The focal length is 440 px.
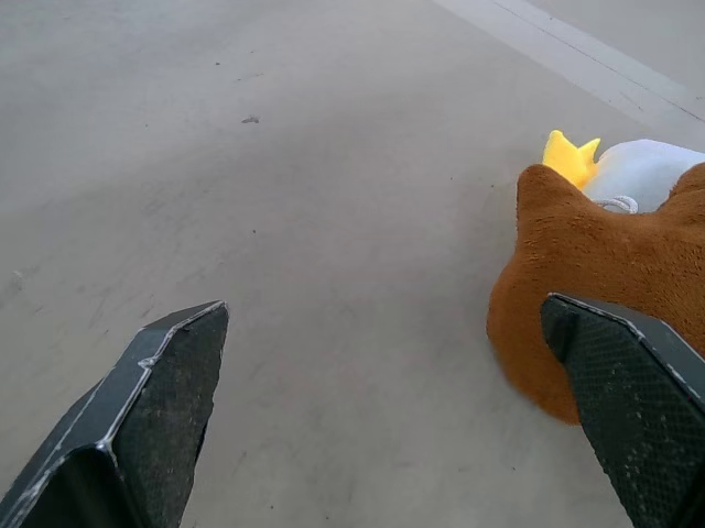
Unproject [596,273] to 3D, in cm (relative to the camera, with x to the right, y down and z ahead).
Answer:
(7.2, 0.3, 12.5)

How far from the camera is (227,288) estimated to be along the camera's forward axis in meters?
0.164

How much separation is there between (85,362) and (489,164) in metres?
0.190

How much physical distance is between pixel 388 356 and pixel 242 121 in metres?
0.141

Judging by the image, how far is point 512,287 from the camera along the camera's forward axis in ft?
0.458

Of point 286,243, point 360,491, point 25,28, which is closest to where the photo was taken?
point 360,491

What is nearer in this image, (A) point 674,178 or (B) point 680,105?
(A) point 674,178

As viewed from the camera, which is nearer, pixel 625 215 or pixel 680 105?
pixel 625 215

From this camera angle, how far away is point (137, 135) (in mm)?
208

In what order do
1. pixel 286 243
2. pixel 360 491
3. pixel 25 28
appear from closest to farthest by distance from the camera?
pixel 360 491, pixel 286 243, pixel 25 28

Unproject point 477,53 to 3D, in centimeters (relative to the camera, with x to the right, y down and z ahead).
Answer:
(8.2, -13.3, 27.1)

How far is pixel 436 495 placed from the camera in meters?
0.128

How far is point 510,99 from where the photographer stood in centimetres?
24.5

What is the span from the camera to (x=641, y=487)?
0.070 metres

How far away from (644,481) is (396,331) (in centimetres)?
9.4

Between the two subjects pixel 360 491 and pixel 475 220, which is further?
pixel 475 220

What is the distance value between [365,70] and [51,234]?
18.1cm

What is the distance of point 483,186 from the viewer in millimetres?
202

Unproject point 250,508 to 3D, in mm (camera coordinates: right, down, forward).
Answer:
(-27, 69, 122)

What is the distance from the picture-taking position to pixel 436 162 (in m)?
0.210

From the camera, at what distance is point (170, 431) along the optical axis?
0.070 meters

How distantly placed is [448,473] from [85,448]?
107 millimetres

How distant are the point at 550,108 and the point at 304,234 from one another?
6.49 inches
